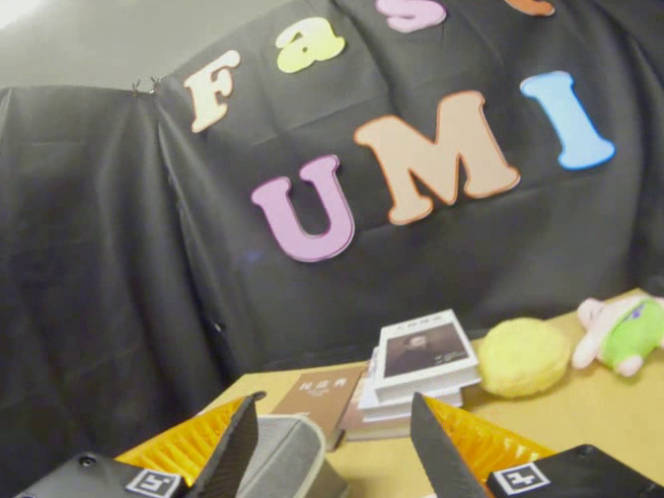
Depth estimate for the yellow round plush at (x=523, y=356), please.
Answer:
about 0.417 meters
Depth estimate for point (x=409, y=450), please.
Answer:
about 0.388 meters
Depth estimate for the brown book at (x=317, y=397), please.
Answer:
about 0.580 meters
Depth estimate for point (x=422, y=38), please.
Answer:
about 0.735 meters
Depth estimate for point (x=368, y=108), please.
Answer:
about 0.847 meters
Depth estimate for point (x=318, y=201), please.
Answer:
about 0.966 meters
